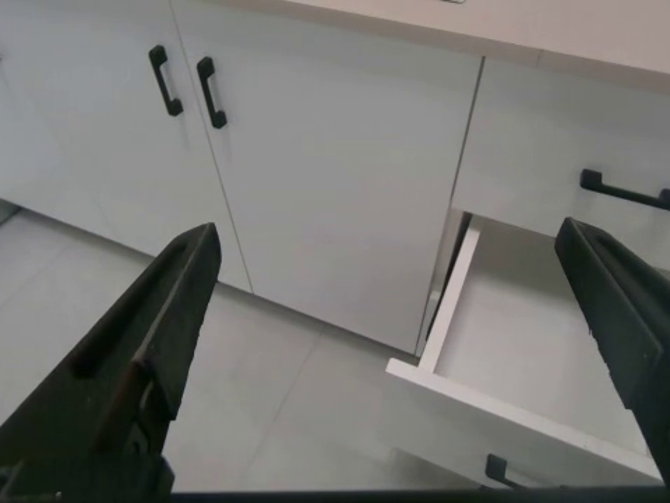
Let me know the depth of the open drawer seen at x=526, y=336. Report lengths in cm.
=> Roughly 68.7 cm.
How far is the open drawer seen at x=526, y=336 located from the surface at x=71, y=315 in cm?
=> Roughly 102.6 cm.
Camera distance of the surface at x=71, y=315 in cm?
=> Roughly 113.6 cm.
From the camera, how far is the surface at x=586, y=165 in cm?
=> Roughly 49.5 cm.
How far is the surface at x=3, y=324 from me, looking through this camera in cm?
=> Roughly 112.7 cm.
Depth reading at the surface at x=275, y=379 in cm?
=> Roughly 102.8 cm.
